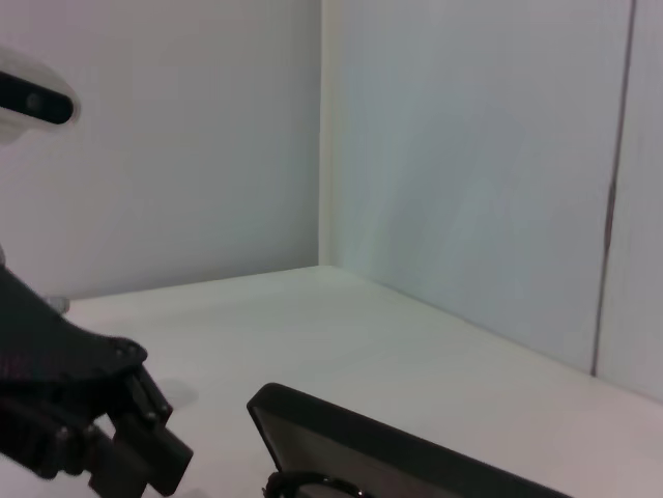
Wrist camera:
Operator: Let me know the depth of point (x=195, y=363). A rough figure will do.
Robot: around 527 mm
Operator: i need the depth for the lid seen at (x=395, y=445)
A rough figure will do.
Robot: around 253 mm
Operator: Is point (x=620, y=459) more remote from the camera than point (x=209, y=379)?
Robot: nope
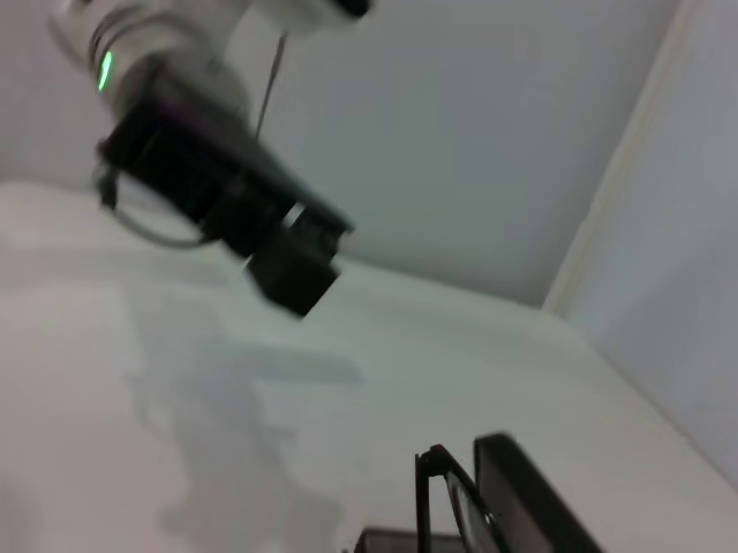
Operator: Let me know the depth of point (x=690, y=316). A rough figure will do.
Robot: around 607 mm
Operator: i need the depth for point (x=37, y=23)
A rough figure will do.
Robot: around 573 mm
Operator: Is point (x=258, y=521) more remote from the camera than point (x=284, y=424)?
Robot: nope
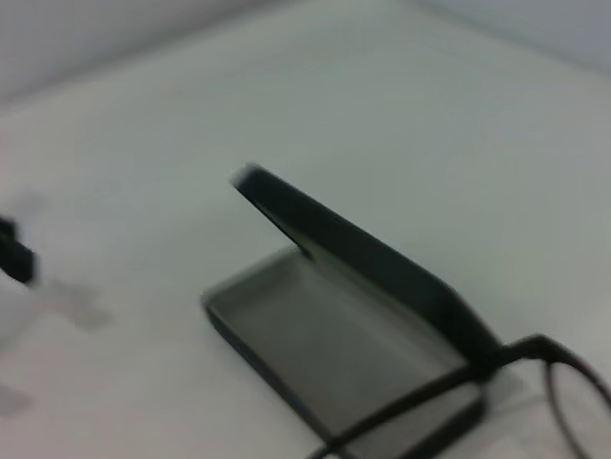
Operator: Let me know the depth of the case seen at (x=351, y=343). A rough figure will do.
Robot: around 403 mm
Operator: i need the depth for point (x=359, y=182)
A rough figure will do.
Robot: around 534 mm
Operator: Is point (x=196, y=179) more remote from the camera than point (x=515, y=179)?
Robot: yep
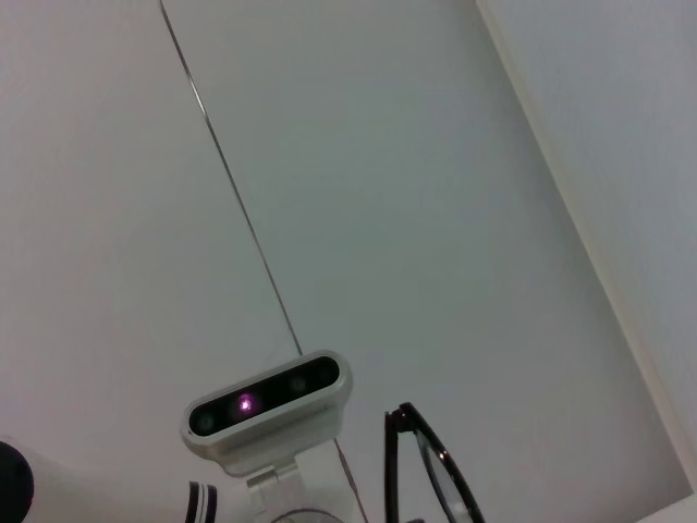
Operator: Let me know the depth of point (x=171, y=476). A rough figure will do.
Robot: around 690 mm
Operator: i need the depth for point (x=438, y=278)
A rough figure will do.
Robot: around 747 mm
